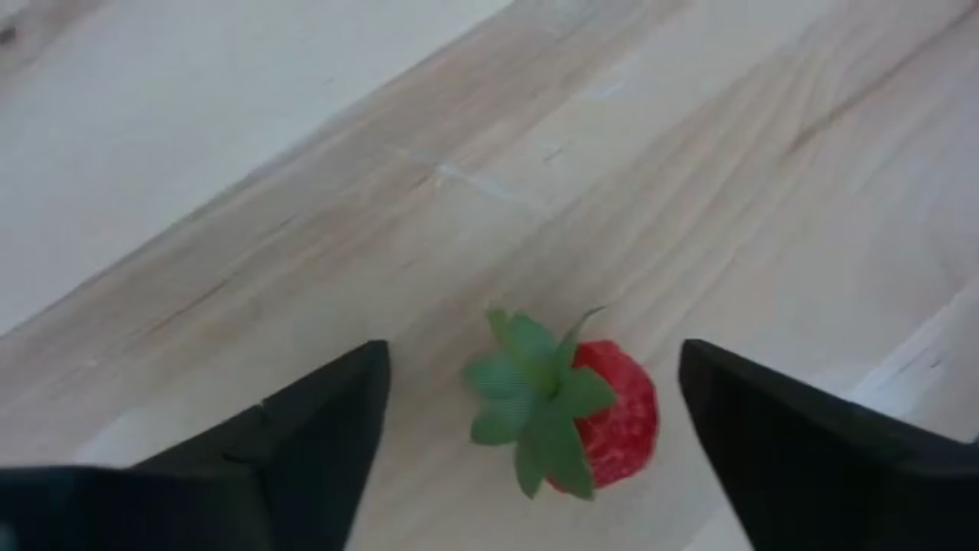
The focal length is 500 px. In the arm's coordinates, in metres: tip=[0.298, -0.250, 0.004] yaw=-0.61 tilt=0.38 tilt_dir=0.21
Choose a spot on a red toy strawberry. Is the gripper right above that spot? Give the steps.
Red toy strawberry: at (603, 432)
Where the gripper would land: (539, 366)
Gap right in the image ≈ 0.009 m
Gap up in the image ≈ -0.012 m
Image right, in the arm's axes = (cos(yaw), sin(yaw)) = (cos(-0.61), sin(-0.61)) = (0.820, -0.573)
Image up, in the arm's axes = (-sin(yaw), cos(yaw)) = (0.573, 0.820)
Move = gap right × image right + gap up × image up = 0.009 × (0.820, -0.573) + (-0.012) × (0.573, 0.820) = (0.001, -0.015) m
Goal = tip + move = (0.298, -0.250) + (0.001, -0.015) = (0.299, -0.265) m
Length of the move = √(0.001² + (-0.015)²) = 0.015 m
Lined up (within 0.02 m)? 0.015 < 0.02, so yes
